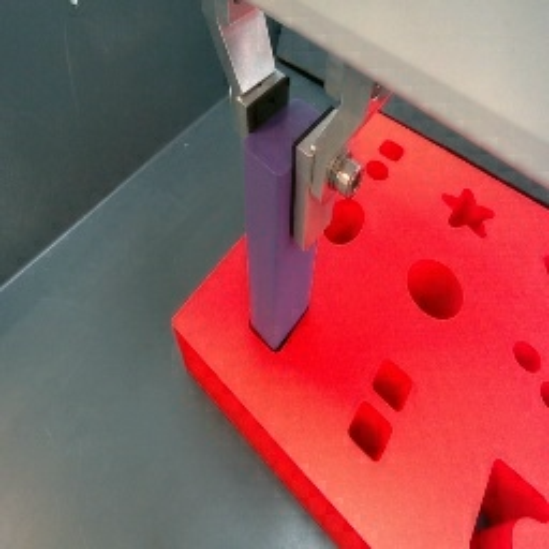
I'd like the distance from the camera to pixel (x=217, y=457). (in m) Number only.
0.212
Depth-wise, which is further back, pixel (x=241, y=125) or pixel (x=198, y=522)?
pixel (x=198, y=522)
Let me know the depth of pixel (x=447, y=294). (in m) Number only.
0.226
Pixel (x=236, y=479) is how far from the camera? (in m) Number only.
0.206
